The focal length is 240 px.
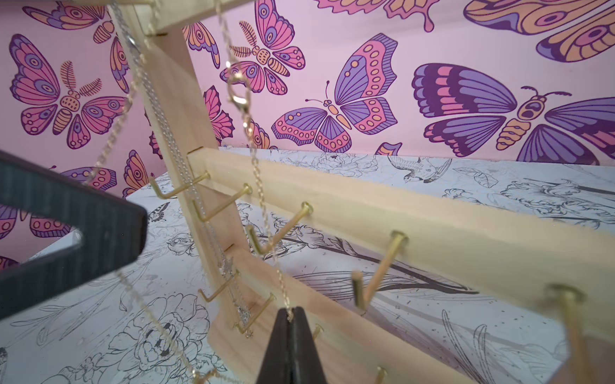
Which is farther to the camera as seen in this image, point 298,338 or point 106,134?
point 106,134

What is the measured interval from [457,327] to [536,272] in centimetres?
19.0

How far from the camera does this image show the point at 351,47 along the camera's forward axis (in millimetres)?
469

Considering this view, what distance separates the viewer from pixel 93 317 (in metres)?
0.274

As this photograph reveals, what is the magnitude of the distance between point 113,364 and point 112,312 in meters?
0.071

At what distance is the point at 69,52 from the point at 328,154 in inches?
23.37

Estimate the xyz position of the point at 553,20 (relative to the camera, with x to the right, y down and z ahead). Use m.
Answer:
(0.350, -0.229, 0.362)

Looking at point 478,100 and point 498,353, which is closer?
point 498,353

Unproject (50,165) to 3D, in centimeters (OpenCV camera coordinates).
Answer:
(-53.8, -5.1, 45.4)

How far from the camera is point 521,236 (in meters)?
0.077

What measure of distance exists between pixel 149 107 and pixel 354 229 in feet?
0.422

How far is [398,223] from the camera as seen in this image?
0.095 meters

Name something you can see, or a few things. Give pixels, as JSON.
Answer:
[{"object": "gold necklace", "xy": [267, 218]}]

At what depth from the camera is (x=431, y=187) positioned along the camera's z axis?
1.317 feet

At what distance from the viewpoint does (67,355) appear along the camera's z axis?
241 mm

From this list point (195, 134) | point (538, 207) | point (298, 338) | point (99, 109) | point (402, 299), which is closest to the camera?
point (298, 338)

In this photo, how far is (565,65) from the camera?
1.244 ft

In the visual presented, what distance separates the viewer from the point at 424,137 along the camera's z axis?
49.8 cm
